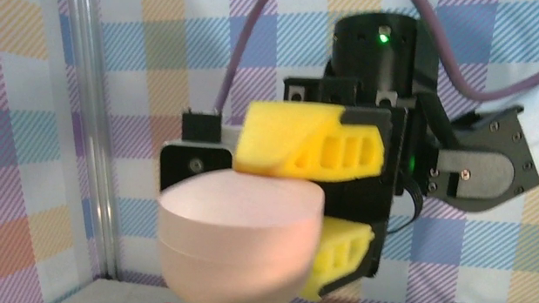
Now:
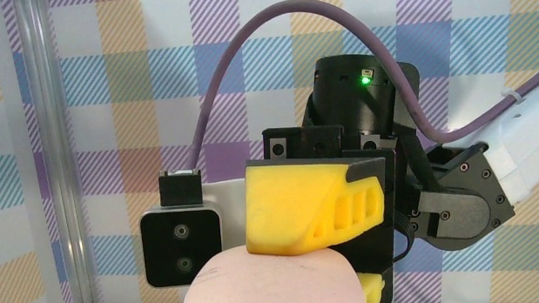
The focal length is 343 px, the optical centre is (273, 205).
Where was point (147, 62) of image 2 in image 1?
[184, 31]
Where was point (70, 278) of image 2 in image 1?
[96, 235]
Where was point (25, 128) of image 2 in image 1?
[66, 88]
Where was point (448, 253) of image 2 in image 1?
[468, 248]
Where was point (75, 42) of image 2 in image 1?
[117, 7]
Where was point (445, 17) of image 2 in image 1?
[491, 0]
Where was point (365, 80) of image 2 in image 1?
[383, 38]
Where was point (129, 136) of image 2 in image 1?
[161, 103]
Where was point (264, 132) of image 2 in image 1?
moved
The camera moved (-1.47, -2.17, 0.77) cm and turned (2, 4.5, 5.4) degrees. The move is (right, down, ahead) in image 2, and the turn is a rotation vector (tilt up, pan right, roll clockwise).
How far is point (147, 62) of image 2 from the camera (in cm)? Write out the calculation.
Same point in image 1: (184, 31)
Lens distortion: small
With the camera's turn undone = (184, 31) rotated by (-2, -4.5, -5.4) degrees = (141, 52)
Parallax in y = 52 - 62 = -10 px
Pixels from centre = 52 - 205 = -153 px
Depth = (focal length × move down - pixels from centre × move ahead) / parallax = (343 × (-2.17) - (-153) × 0.77) / (-10) = (-744.31 - (-117.81)) / (-10) = -626.5 / (-10) = 62.6 cm
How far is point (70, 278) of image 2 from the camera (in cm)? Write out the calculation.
Same point in image 1: (96, 235)
Lens distortion: small
With the camera's turn undone = (96, 235) rotated by (-2, -4.5, -5.4) degrees = (64, 267)
Parallax in y = 267 - 278 = -11 px
Pixels from centre = 267 - 205 = 62 px
Depth = (focal length × move down - pixels from centre × move ahead) / parallax = (343 × (-2.17) - 62 × 0.77) / (-11) = (-744.31 - 47.74) / (-11) = -792.05 / (-11) = 72.0 cm
